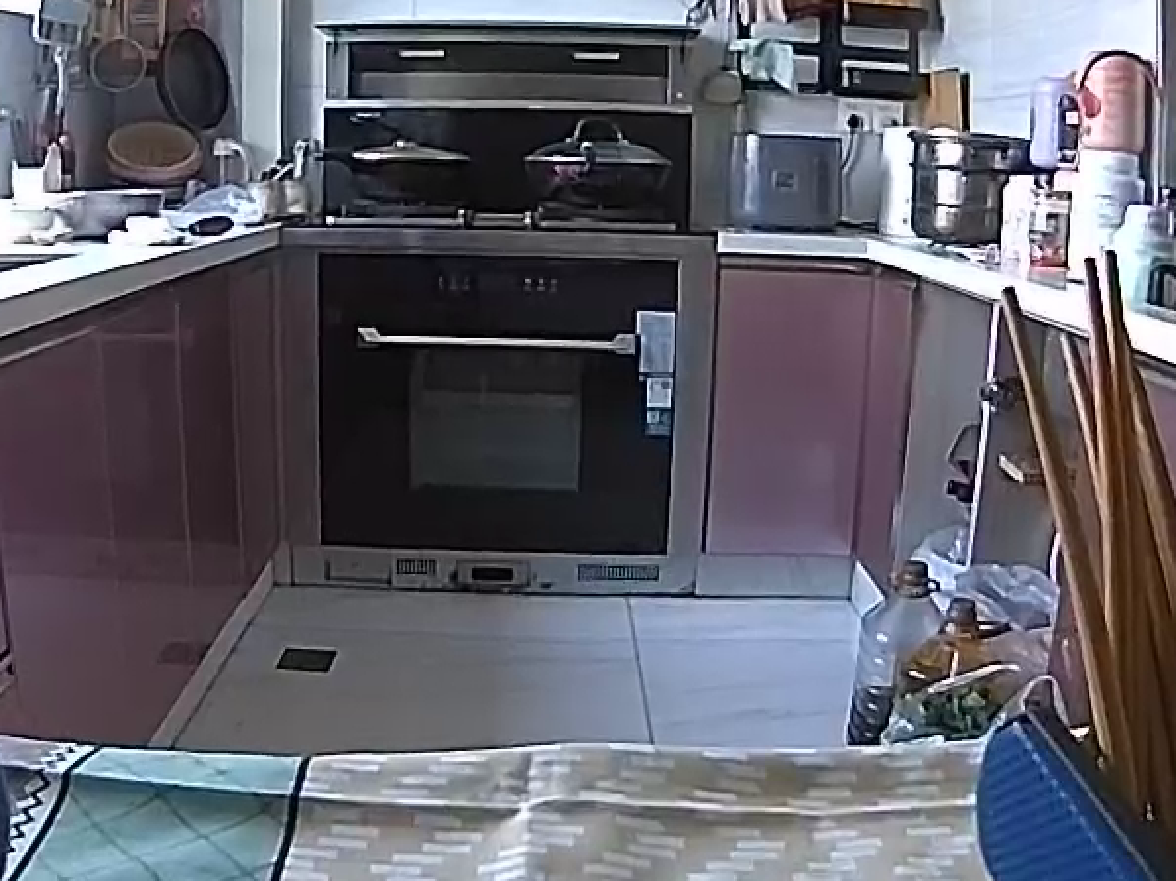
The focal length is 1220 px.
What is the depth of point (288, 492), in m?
2.588
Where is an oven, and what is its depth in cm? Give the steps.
Position in the image: (508, 413)
Edges: (306, 404), (707, 416)
Size in pixels = sqrt((707 - 306)**2 + (416 - 404)**2) = 401 px
True size ~ 84.4 cm
Depth = focal length * true size / size in pixels = 1220 * 84.4 / 401 = 256.8 cm
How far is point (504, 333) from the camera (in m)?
2.510
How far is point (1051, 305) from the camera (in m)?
1.498
